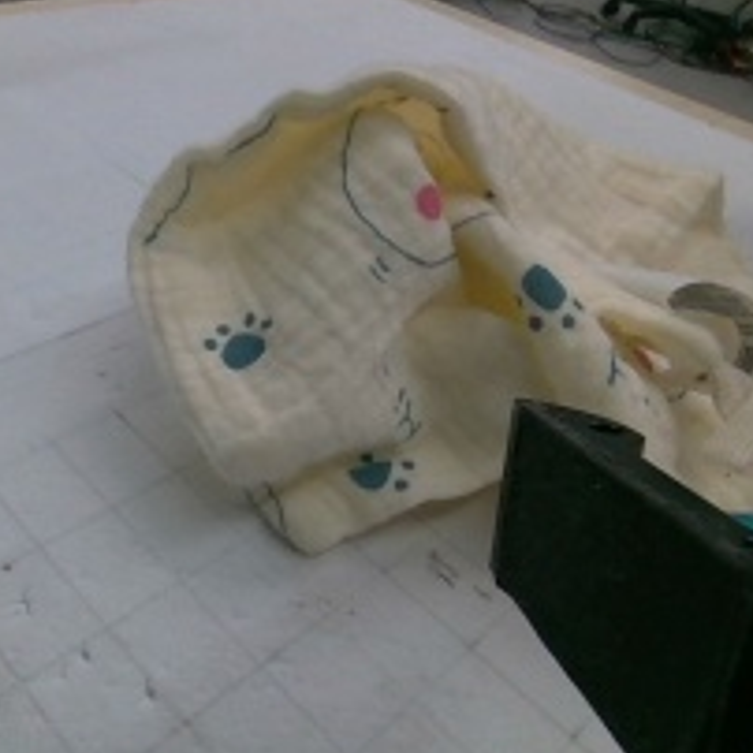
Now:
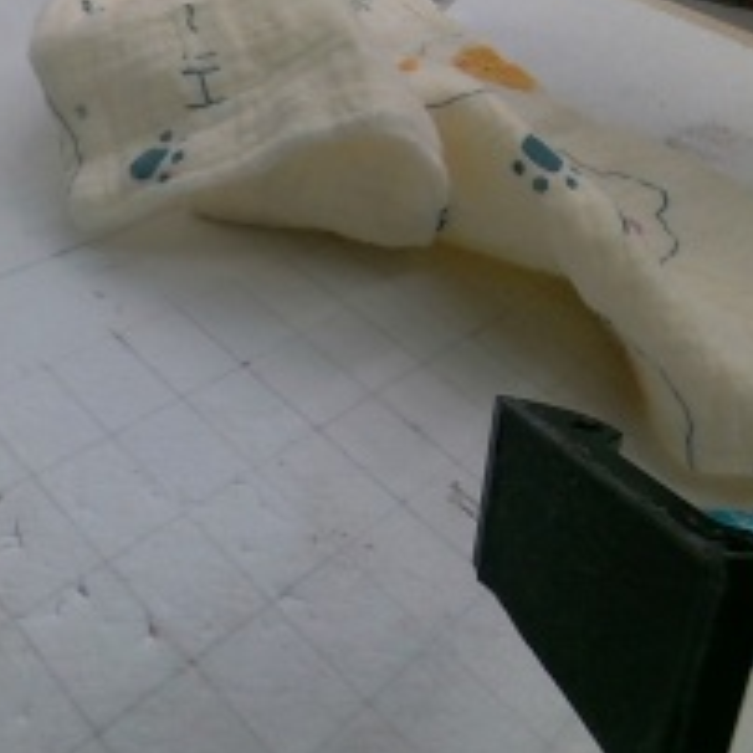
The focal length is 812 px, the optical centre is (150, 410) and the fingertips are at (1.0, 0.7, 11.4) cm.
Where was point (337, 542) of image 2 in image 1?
[322, 609]
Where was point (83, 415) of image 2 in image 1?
[87, 489]
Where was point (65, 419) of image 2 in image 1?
[70, 493]
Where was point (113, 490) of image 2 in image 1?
[114, 560]
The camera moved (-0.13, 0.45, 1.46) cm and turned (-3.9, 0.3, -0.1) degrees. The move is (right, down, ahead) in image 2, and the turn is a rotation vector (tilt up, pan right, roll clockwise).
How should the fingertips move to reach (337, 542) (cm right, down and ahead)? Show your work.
Same point in image 1: (322, 609)
Lens distortion: small
With the camera's turn undone = (322, 609) rotated by (3.9, -0.3, 0.1) degrees = (315, 551)
Disparity in x = 315 - 337 = -22 px
Pixels from centre = 315 - 150 = 165 px
Depth = (focal length × move right - pixels from centre × move ahead) / disparity = (812 × (-0.13) - 165 × 1.46) / (-22) = (-105.56 - 240.9) / (-22) = -346.46 / (-22) = 15.7 cm
Right of the camera = (x - centre x) × depth / focal length = (337 - 150) × 15.7 / 812 = 3.6 cm
Down from the camera = (y - centre y) × depth / focal length = (542 - 410) × 15.7 / 812 = 2.6 cm
Offset = (right, down, depth) - fingertips = (3.6, 2.6, 15.7) - (1.0, 0.7, 11.4) = (2.6, 1.9, 4.3) cm
Between the fingers? no
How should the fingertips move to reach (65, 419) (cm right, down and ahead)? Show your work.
Same point in image 1: (70, 493)
Lens distortion: small
With the camera's turn undone = (70, 493) rotated by (3.9, -0.3, 0.1) degrees = (66, 437)
Disparity in y = 437 - 419 = 18 px
Pixels from centre = 437 - 410 = 27 px
Depth = (focal length × move down - pixels from centre × move ahead) / disparity = (812 × 0.45 - 27 × 1.46) / 18 = (365.4 - 39.42) / 18 = 325.98 / 18 = 18.1 cm
Right of the camera = (x - centre x) × depth / focal length = (65 - 150) × 18.1 / 812 = -1.9 cm
Down from the camera = (y - centre y) × depth / focal length = (419 - 410) × 18.1 / 812 = 0.2 cm
Offset = (right, down, depth) - fingertips = (-1.9, 0.2, 18.1) - (1.0, 0.7, 11.4) = (-2.9, -0.5, 6.7) cm
Between the fingers? no
